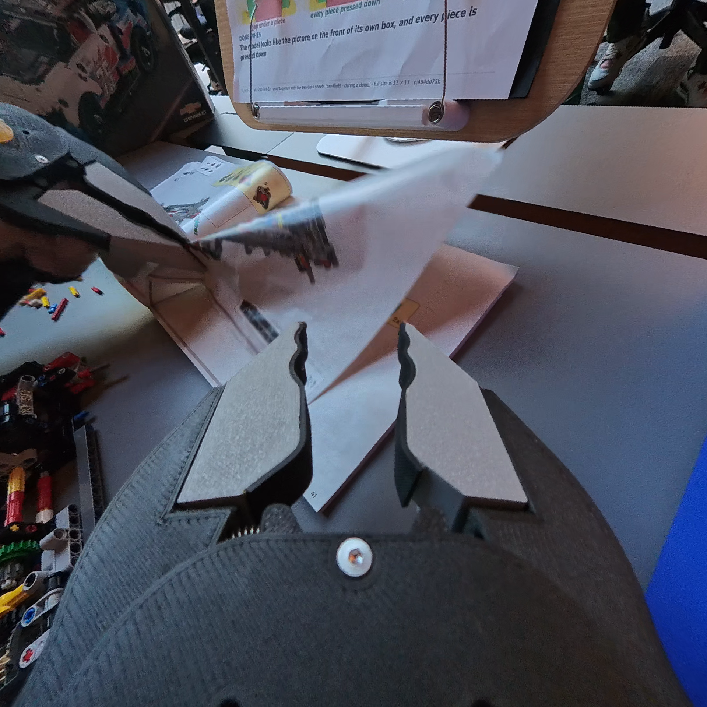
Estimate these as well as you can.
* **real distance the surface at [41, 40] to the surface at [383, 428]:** 78 centimetres
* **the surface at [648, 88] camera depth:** 141 centimetres
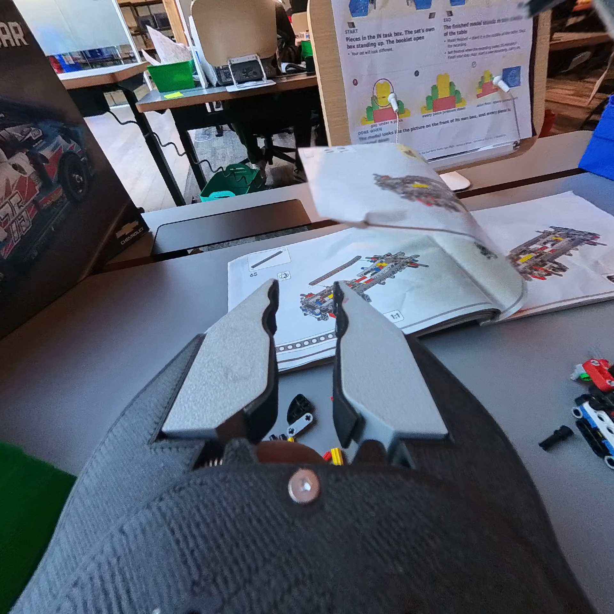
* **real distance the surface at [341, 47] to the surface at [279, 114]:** 135 centimetres
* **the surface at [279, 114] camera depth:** 140 centimetres
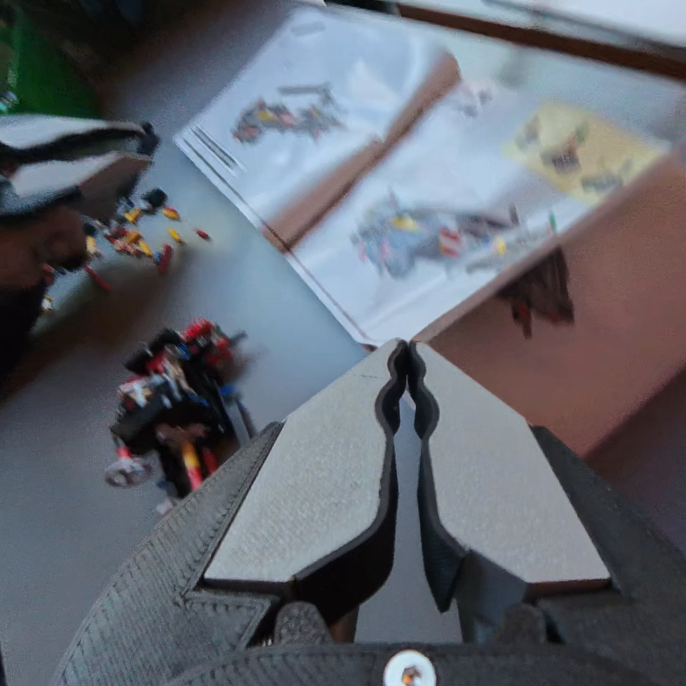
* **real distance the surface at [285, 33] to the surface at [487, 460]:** 55 centimetres
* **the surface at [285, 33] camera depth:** 50 centimetres
